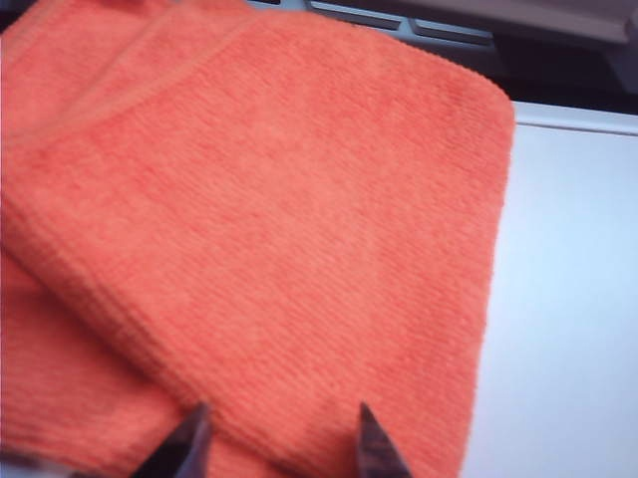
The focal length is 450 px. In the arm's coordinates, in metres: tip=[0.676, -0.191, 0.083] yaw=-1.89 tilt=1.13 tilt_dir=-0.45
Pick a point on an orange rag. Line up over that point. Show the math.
Orange rag: at (260, 229)
Where the gripper would land: (271, 434)
Error right in the picture ~ -0.009 m
Error up in the picture ~ 0.056 m
Picture right, in the arm's axes = (cos(yaw), sin(yaw)) = (cos(-1.89), sin(-1.89)) = (-0.314, -0.949)
Picture up, in the arm's axes = (-sin(yaw), cos(yaw)) = (0.949, -0.314)
Move = error right * picture right + error up * picture up = -0.009 * (-0.314, -0.949) + 0.056 * (0.949, -0.314) = (0.056, -0.009) m
New position = tip + move = (0.676, -0.191) + (0.056, -0.009) = (0.732, -0.200) m
Length of the move = sqrt(0.056**2 + (-0.009)**2) = 0.057 m
Already lined up (within 0.02 m)? 0.057 >= 0.02, so no
